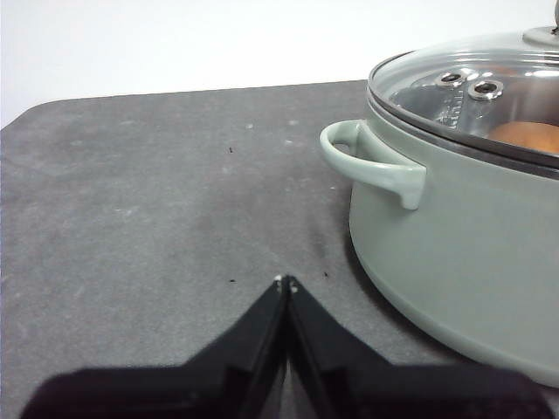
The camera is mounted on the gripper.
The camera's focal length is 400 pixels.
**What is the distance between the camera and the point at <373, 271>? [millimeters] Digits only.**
265

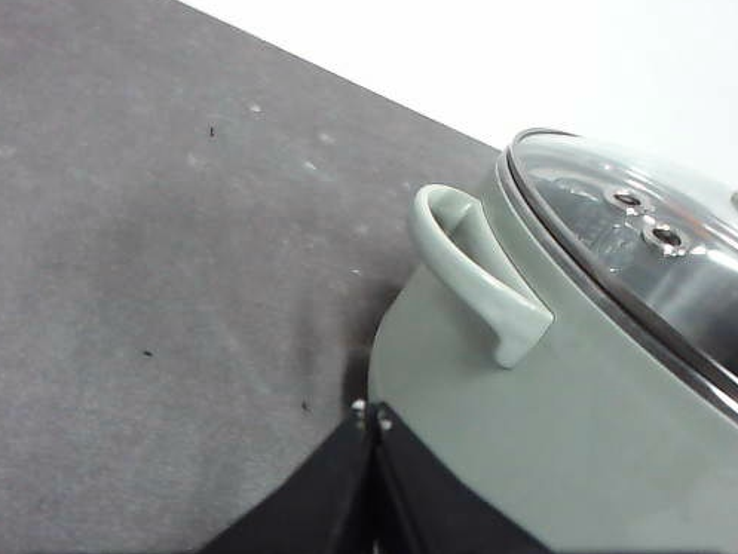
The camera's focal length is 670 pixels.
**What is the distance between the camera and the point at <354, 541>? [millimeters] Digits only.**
99

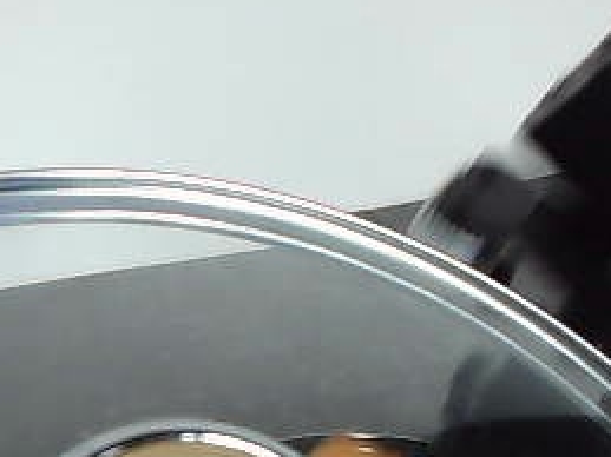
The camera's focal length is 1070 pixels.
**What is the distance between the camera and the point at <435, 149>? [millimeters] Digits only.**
965

